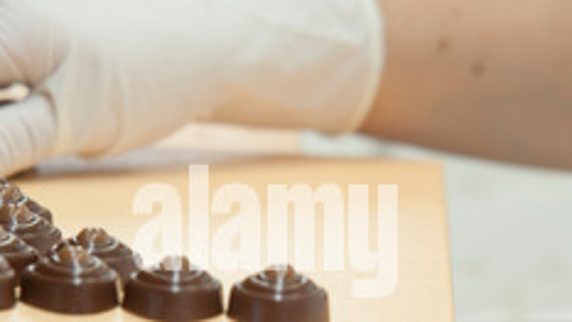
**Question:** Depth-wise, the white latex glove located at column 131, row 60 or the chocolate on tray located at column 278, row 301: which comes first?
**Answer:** The chocolate on tray.

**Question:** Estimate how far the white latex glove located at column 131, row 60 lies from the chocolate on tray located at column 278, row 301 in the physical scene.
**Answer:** 19.9 cm.

